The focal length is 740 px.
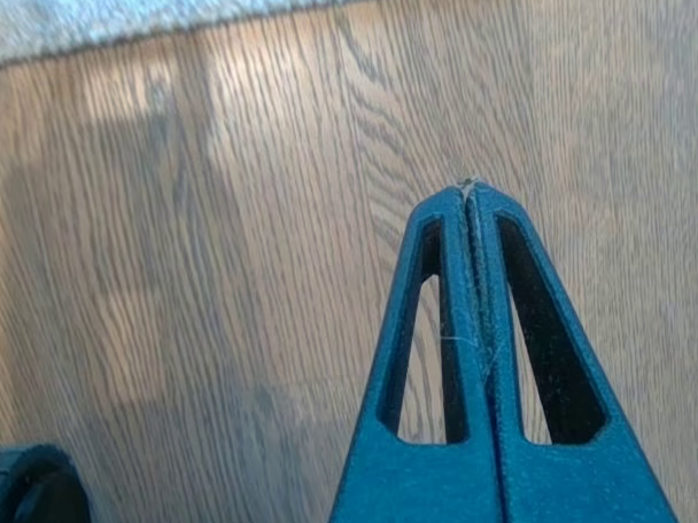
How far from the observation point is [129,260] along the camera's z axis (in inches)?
22.37

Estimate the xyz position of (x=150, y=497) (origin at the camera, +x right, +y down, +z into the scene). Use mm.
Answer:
(-159, 191, 616)

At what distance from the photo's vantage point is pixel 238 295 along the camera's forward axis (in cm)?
56.4

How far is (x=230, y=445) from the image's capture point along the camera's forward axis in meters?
0.60

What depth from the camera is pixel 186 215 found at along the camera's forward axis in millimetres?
554

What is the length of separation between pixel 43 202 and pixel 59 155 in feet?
0.13

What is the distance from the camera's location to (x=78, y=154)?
0.55 metres

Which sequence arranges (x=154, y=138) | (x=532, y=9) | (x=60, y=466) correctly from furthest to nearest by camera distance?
(x=60, y=466) → (x=154, y=138) → (x=532, y=9)

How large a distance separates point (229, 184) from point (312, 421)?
0.637 feet

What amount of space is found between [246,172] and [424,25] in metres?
0.16

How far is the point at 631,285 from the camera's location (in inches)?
20.55

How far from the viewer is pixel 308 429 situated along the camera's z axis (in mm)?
584

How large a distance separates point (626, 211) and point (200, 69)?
1.045ft

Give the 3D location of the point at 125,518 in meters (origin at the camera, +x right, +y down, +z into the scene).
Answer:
(-0.181, 0.211, 0.624)

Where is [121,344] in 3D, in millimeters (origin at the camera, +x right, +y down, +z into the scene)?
(-174, 64, 587)

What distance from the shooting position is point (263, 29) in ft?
1.69

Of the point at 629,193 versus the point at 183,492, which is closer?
the point at 629,193

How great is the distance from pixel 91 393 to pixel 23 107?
0.22 meters

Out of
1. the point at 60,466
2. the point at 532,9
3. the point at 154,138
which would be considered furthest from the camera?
the point at 60,466

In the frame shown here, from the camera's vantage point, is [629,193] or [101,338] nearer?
[629,193]

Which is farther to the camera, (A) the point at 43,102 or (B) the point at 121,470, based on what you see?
(B) the point at 121,470

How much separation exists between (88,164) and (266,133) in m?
0.13

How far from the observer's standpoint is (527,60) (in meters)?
0.50
